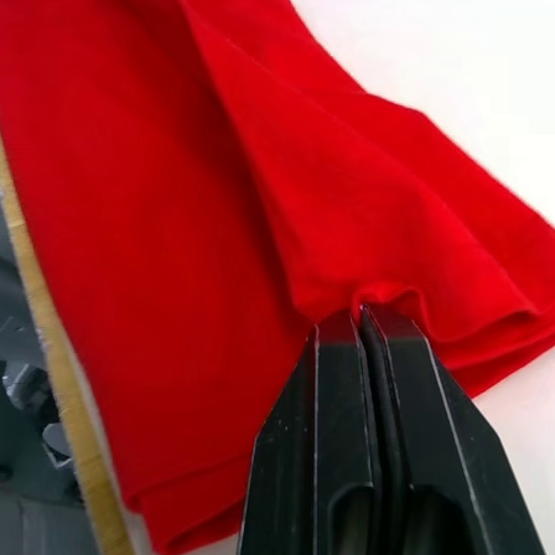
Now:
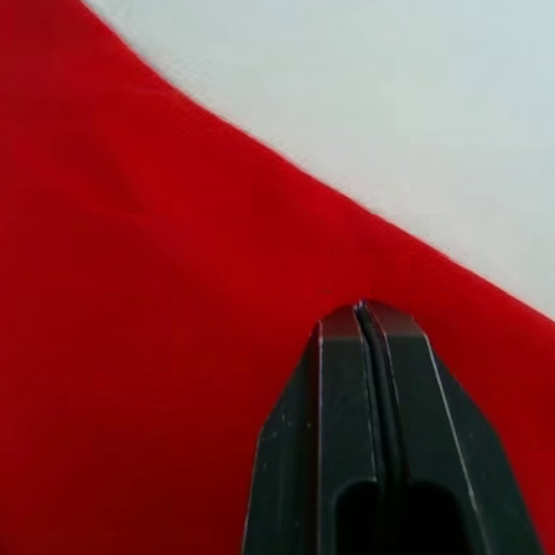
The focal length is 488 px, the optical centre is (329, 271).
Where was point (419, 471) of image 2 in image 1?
on the gripper
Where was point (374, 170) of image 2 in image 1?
[430, 108]
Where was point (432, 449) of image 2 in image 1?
on the gripper
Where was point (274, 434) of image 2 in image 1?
on the gripper
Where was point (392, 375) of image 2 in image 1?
on the gripper
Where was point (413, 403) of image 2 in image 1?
on the gripper
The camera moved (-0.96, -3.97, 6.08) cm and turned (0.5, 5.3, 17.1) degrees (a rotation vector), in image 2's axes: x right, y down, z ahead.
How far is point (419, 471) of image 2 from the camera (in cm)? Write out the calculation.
Match in image 1: it moves with the camera, so can't triangulate
Estimated depth ~ 5.5 cm
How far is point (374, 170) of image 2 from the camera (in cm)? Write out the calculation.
Match in image 1: (430, 108)
Lens distortion: small
With the camera's turn undone = (430, 108) rotated by (-0.5, -5.3, -17.1) degrees = (333, 99)
Shift in y = 99 - 170 = -71 px
Pixels from centre = 99 - 271 = -172 px
Depth = (focal length * move down - pixels from centre * move ahead) / shift = (488 * (-3.97) - (-172) * 6.08) / (-71) = (-1937.36 - (-1045.76)) / (-71) = -891.6 / (-71) = 12.6 cm
